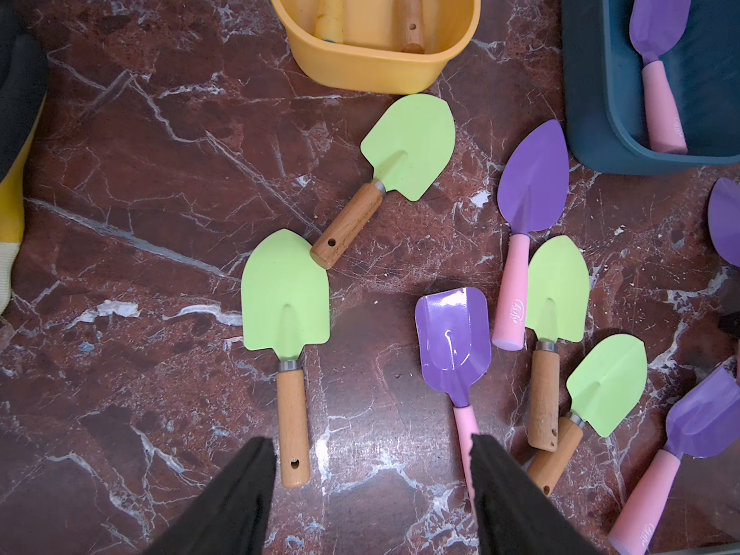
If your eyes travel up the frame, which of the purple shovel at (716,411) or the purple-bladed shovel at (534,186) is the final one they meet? the purple-bladed shovel
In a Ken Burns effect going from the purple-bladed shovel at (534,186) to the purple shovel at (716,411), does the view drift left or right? right
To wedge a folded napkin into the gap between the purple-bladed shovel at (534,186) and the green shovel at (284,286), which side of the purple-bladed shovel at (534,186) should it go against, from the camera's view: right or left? left
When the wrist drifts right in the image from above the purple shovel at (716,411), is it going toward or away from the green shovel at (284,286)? away from
